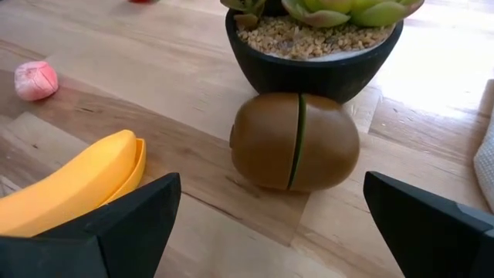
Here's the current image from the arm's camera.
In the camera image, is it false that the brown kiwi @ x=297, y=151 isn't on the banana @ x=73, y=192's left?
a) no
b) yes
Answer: a
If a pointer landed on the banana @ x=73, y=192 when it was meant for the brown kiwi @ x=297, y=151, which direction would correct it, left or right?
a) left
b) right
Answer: b
